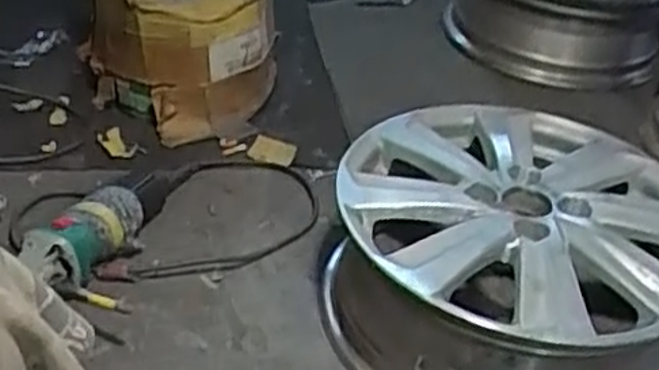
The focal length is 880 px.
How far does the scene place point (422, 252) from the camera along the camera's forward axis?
861mm

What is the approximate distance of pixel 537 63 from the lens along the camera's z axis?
1.52 m

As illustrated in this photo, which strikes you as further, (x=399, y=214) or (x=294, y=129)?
(x=294, y=129)

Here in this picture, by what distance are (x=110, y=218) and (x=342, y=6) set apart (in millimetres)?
751

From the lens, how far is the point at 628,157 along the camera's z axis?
1.03 metres

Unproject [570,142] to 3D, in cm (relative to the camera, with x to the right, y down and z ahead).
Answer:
(28.4, -4.9, 106.1)

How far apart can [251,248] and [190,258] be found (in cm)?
7.8

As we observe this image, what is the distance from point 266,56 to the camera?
1.26 m

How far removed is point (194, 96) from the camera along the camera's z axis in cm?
123.4

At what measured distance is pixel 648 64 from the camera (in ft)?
5.04

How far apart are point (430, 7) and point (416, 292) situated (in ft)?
3.06

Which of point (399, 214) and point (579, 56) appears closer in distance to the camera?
point (399, 214)

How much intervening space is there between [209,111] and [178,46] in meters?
0.12

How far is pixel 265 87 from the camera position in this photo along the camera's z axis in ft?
4.24

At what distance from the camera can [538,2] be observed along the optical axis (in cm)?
147.8

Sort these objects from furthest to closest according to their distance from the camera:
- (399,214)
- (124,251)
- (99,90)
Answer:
(99,90)
(124,251)
(399,214)

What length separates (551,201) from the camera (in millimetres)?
945

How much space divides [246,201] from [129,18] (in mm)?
299

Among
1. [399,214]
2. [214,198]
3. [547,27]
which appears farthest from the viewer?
[547,27]

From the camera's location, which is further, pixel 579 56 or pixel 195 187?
pixel 579 56

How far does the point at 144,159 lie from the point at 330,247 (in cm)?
29.7

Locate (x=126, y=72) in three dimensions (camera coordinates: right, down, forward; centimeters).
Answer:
(-29.1, -16.2, 124.6)

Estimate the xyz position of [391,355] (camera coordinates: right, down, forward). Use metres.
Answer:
(0.062, 0.173, 0.885)
